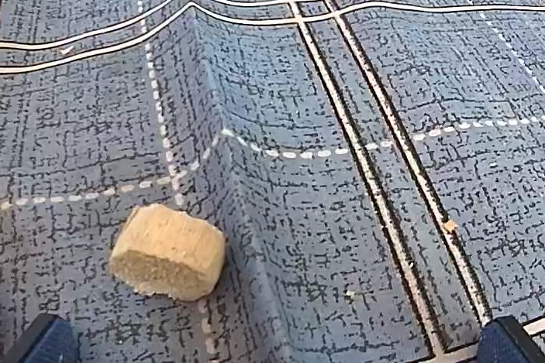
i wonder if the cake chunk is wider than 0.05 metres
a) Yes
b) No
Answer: b)
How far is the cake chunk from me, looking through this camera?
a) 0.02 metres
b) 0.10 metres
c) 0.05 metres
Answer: b)
